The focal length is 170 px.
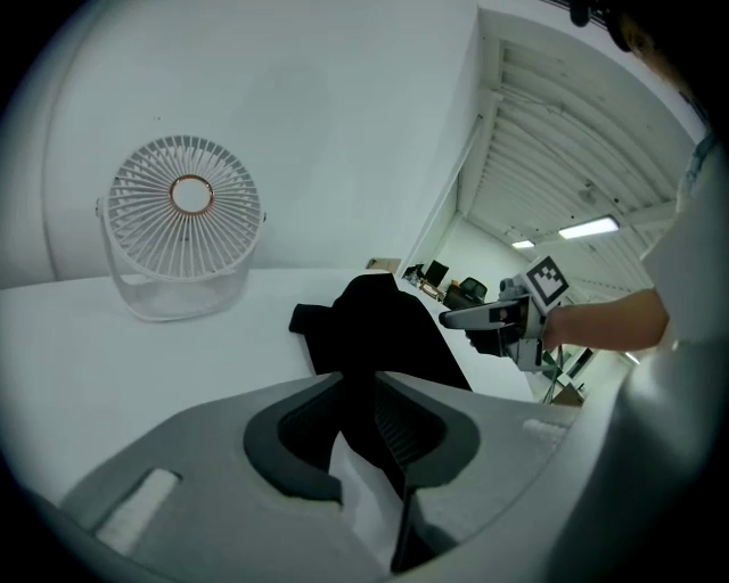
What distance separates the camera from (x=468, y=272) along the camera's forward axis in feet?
14.09

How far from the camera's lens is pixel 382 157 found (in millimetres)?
535

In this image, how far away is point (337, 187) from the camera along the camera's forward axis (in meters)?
0.47

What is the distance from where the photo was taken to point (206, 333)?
0.14 metres

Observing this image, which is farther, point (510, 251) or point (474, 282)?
point (510, 251)

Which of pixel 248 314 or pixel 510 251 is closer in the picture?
pixel 248 314

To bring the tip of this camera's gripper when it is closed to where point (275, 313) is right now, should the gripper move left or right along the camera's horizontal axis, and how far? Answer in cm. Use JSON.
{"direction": "left", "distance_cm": 12.3}

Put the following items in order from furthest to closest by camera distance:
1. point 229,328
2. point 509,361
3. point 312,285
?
point 509,361, point 312,285, point 229,328

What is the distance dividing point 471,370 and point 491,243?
17.238ft

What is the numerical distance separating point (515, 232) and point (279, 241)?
16.695 feet

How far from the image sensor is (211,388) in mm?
103

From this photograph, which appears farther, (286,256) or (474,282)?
(474,282)

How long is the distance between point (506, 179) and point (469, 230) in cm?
235.6

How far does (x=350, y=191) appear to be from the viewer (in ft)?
1.73

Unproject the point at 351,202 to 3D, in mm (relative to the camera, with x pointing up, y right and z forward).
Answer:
(303, -31, 564)

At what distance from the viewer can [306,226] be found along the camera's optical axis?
471 millimetres

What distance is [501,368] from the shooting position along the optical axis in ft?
1.12

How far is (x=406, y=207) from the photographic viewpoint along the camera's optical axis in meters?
0.98

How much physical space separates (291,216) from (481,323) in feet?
1.51

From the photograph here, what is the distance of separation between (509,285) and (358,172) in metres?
0.52

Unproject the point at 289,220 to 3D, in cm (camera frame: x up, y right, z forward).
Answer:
(17.7, -18.1, 41.0)

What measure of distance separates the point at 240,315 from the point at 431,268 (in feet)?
11.68

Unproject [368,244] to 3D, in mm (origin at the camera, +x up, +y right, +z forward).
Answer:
(227, 41, 859)

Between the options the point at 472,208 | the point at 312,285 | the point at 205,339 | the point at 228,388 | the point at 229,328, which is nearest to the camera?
the point at 228,388

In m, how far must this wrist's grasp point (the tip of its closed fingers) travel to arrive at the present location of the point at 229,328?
0.16

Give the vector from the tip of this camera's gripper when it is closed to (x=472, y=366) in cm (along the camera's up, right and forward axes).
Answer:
(-10.8, 22.4, 19.4)

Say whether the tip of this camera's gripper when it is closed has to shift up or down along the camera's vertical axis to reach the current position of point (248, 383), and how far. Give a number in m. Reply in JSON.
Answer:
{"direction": "down", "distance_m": 0.030}
